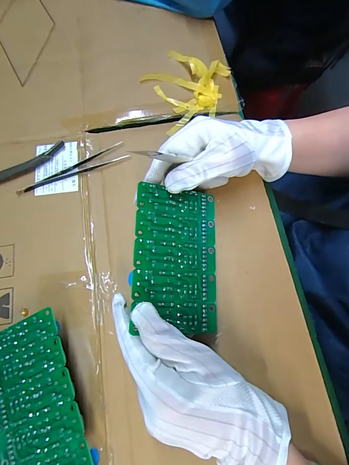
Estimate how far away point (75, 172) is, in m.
0.314
